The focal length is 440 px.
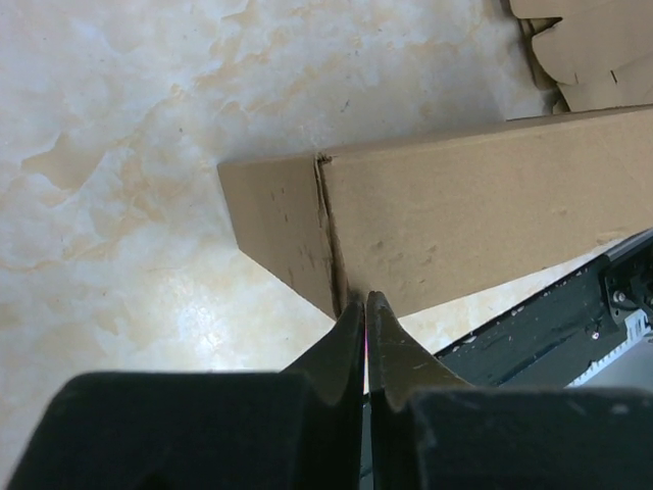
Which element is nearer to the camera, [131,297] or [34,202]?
[34,202]

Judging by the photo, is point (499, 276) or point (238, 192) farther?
point (238, 192)

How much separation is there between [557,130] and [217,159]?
21.5cm

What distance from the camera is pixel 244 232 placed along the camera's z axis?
0.956ft

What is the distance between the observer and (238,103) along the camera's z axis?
0.31 meters

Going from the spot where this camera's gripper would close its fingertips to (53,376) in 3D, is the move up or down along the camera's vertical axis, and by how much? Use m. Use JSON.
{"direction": "down", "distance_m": 0.062}

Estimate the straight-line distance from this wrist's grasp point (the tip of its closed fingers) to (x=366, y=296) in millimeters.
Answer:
3

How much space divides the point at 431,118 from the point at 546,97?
140 millimetres

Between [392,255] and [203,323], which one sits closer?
[392,255]

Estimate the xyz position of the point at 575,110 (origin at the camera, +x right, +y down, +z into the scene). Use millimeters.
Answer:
(241, -130, 403)

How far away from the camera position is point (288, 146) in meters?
0.32

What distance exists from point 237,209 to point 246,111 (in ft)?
0.24

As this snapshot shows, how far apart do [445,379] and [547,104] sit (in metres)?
0.42

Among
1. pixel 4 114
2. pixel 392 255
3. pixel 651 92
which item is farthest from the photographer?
pixel 651 92

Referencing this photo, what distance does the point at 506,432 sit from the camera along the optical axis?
3.0 centimetres

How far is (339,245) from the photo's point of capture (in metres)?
0.15

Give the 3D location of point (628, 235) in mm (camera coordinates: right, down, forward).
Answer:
(147, -5, 201)

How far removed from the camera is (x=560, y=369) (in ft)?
1.49

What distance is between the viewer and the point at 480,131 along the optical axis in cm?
18.9

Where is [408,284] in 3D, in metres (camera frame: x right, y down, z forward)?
(0.030, 0.014, 0.157)

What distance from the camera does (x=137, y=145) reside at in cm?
28.9

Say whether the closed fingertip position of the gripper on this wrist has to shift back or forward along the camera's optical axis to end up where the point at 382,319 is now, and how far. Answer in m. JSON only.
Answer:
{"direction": "back", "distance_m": 0.035}

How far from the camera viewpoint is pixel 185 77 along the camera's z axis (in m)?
0.29

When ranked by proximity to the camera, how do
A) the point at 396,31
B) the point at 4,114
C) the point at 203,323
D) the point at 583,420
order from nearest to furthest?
the point at 583,420 → the point at 4,114 → the point at 203,323 → the point at 396,31

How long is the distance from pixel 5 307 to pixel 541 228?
0.30m

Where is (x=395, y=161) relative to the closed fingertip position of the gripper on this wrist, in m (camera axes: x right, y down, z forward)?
(0.010, -0.048, 0.003)

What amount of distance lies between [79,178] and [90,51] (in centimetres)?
7.5
